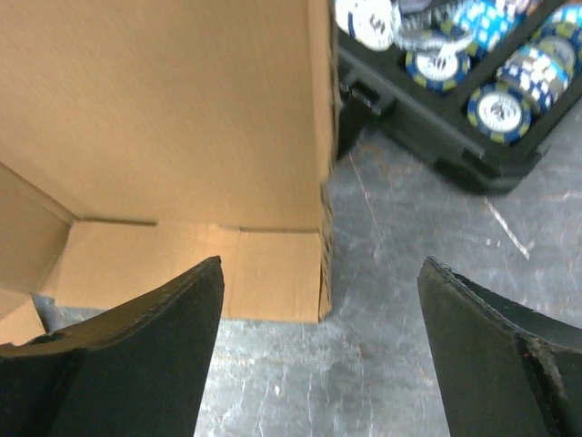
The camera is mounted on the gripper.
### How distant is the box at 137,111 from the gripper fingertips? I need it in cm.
9.9 cm in a straight line.

